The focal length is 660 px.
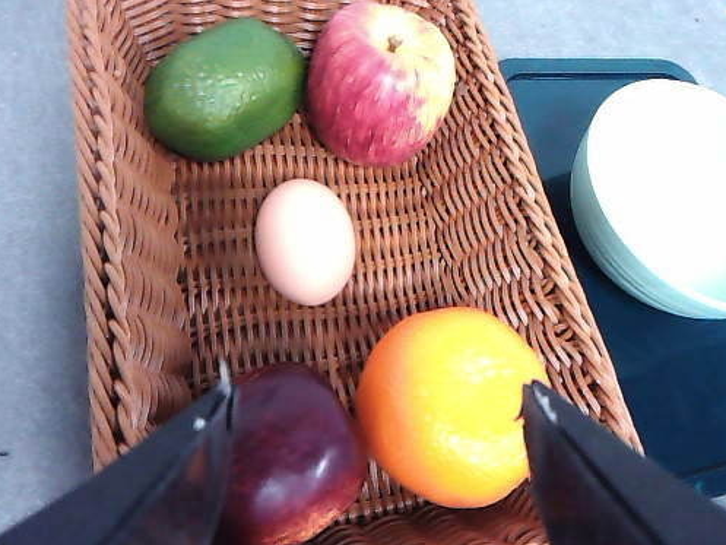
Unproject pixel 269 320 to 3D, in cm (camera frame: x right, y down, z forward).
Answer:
(-4.2, 2.2, 30.4)

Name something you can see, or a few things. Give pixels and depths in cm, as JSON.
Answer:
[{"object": "egg", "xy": [304, 243], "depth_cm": 28.1}, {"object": "basket", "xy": [120, 186], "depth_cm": 26.2}]

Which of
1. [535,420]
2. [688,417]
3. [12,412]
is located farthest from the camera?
[688,417]

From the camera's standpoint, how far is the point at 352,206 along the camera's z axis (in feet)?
1.116

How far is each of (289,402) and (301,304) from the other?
0.212 ft

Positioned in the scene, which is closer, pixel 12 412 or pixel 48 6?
pixel 12 412

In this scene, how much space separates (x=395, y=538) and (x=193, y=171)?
18.9cm

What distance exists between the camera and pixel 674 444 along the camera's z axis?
34.1 centimetres

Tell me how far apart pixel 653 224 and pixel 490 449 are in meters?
0.218

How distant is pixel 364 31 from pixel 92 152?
129 mm

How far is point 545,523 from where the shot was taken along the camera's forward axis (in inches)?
4.51

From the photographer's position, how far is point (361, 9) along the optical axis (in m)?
0.306

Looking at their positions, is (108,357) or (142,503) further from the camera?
(108,357)

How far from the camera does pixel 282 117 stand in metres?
0.317

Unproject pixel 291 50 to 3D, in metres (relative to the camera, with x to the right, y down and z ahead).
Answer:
(-0.034, -0.105, 0.310)

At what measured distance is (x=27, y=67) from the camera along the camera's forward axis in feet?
1.108

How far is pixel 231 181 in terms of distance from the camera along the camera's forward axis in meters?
0.327

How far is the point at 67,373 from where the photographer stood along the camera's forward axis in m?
0.285
